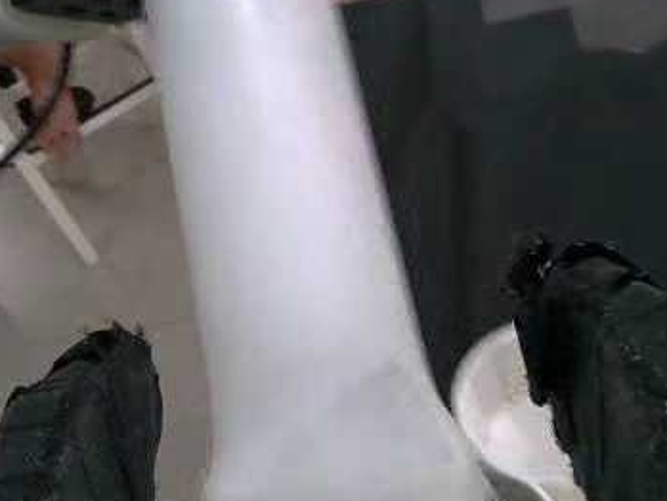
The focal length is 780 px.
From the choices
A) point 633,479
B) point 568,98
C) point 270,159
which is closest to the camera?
point 633,479

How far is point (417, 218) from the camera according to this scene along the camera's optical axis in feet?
1.197

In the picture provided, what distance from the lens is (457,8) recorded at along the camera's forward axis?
0.539 m

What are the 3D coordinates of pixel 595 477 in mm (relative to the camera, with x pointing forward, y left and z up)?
(87, -28, -25)

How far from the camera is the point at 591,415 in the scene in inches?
3.41

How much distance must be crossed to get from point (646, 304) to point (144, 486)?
60 mm

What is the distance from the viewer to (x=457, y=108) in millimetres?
435

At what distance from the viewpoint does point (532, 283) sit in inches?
3.94

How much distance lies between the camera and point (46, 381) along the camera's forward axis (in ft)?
0.280

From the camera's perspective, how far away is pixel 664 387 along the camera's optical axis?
0.238ft

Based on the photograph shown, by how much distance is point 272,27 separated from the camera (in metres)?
0.122

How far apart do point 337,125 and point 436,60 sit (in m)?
0.375

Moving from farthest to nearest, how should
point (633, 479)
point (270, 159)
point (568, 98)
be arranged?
point (568, 98) > point (270, 159) > point (633, 479)

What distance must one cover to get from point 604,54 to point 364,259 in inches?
15.37

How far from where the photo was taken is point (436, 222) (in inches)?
14.20

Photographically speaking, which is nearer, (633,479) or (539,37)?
(633,479)

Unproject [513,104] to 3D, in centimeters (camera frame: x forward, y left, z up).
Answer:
(42.8, -9.6, 7.9)

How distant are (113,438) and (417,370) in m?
0.047

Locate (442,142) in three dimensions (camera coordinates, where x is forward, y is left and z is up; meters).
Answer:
(0.410, -0.056, 0.056)

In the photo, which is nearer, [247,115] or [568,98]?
[247,115]

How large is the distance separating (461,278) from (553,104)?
0.472 ft

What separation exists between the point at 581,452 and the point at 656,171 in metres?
0.307
